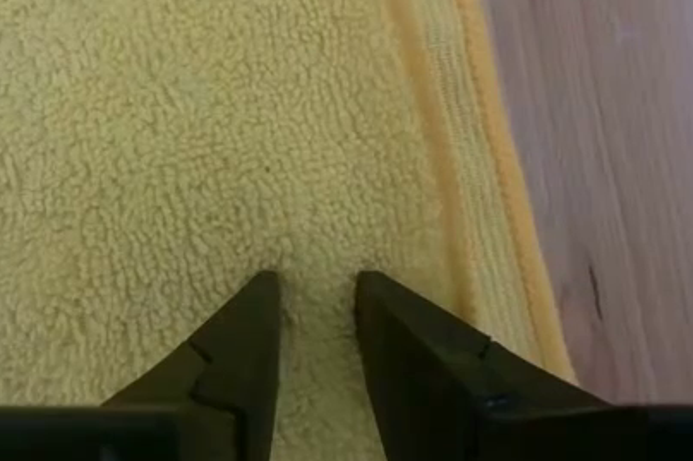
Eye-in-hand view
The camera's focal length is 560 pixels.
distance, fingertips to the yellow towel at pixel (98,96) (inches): 2
